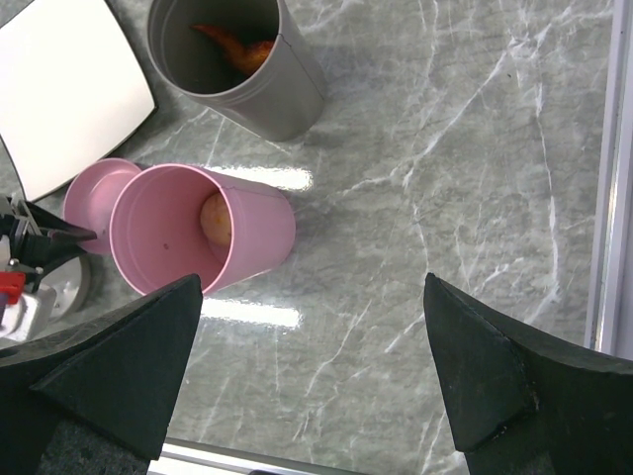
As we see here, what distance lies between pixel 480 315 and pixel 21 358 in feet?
0.328

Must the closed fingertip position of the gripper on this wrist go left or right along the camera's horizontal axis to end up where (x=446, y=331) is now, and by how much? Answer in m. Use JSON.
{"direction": "right", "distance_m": 0.043}

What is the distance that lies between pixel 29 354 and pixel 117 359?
19 mm

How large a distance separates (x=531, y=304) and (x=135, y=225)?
37.5cm

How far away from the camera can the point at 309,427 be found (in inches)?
17.13

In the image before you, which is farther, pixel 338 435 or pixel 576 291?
pixel 338 435

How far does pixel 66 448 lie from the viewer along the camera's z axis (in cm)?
7.4

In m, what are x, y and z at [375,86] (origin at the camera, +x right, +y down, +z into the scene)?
(0.054, -0.155, 0.406)

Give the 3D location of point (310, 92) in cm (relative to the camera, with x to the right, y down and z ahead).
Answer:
(-1.3, -13.3, 36.1)

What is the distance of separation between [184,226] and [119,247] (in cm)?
9.0

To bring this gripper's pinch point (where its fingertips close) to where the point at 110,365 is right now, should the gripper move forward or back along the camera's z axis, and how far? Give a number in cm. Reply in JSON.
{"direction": "back", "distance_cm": 6.2}

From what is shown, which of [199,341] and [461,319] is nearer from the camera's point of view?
[461,319]

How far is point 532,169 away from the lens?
0.378 metres

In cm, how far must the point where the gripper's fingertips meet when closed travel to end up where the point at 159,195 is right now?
22.9

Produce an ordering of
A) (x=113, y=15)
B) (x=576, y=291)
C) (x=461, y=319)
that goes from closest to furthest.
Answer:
(x=461, y=319)
(x=576, y=291)
(x=113, y=15)

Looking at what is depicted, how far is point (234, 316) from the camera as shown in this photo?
44.8 centimetres

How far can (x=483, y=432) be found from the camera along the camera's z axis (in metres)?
0.091

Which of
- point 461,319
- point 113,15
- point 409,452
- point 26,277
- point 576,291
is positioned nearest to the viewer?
point 461,319

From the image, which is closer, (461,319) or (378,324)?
(461,319)

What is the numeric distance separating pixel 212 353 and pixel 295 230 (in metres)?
0.178

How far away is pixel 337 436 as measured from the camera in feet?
1.407

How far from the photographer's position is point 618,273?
373 millimetres

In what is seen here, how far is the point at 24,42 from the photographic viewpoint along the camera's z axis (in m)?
0.475

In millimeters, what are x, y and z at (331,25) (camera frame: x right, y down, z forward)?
(8, -224, 412)

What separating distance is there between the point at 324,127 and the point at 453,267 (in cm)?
20.0

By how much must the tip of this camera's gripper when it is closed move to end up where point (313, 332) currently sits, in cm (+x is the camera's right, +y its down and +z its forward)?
(-0.7, 8.9, 28.0)

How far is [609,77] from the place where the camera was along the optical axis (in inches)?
14.25
